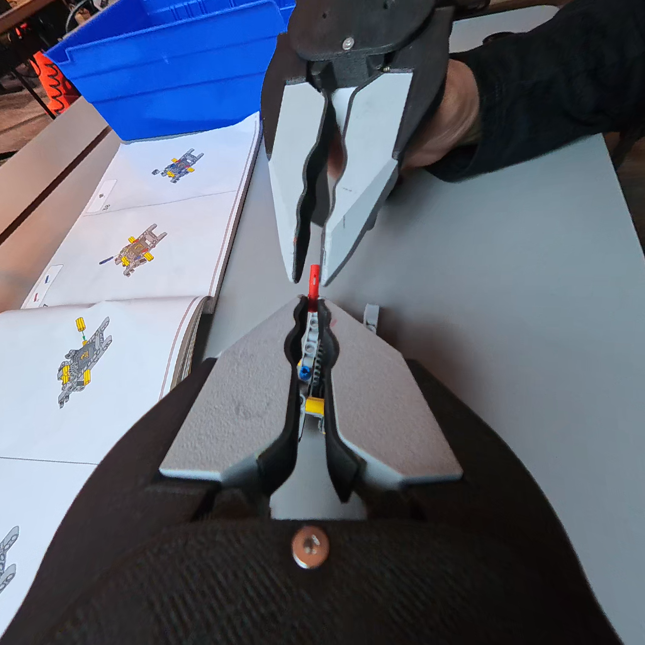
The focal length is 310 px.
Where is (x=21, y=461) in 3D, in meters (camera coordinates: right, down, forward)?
(-0.189, 0.088, 0.188)

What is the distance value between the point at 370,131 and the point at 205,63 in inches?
11.34

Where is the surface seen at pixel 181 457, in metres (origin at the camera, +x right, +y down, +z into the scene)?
(-0.031, 0.030, 0.066)

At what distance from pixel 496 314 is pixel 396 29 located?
15.2cm

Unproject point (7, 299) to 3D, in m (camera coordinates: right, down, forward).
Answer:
(-0.300, -0.021, 0.288)

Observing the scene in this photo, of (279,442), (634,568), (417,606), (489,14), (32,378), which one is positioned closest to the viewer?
(417,606)

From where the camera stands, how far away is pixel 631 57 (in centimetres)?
21.7

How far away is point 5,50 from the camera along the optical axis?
4.491ft

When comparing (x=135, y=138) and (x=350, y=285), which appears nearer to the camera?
(x=350, y=285)

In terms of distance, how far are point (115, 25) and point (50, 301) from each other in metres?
0.402

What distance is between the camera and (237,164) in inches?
12.93

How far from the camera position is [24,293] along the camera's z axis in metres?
0.287

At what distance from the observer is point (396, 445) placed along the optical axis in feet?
0.229

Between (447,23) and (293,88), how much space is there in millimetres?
74

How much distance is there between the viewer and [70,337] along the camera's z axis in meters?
0.230

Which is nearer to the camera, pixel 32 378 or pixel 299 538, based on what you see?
pixel 299 538

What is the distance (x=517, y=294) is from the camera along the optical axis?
0.629 feet

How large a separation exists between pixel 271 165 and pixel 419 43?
0.281 feet

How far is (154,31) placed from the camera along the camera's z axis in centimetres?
30.3

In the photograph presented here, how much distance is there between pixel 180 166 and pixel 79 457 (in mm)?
310

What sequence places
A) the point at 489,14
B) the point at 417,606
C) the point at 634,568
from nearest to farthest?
the point at 417,606 → the point at 634,568 → the point at 489,14

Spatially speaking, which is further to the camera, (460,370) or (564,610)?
(460,370)

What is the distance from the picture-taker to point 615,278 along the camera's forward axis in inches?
7.30
